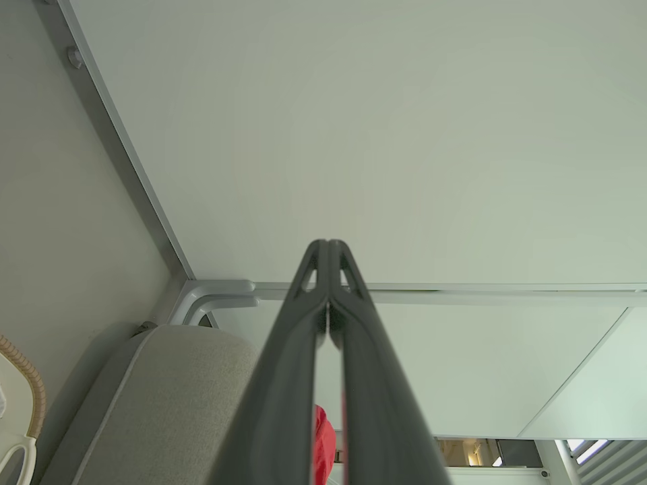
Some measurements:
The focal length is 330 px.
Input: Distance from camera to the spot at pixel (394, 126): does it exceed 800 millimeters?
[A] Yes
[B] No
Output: B
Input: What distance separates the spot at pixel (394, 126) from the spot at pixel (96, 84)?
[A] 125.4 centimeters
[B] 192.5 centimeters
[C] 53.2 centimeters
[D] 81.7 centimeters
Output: C
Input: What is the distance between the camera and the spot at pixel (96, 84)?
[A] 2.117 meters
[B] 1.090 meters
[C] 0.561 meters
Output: C
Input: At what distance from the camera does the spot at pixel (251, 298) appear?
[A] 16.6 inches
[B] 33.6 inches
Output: B
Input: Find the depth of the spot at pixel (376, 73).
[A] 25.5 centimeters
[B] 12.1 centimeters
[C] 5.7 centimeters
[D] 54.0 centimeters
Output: D
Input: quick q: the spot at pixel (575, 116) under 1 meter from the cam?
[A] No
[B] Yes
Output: B
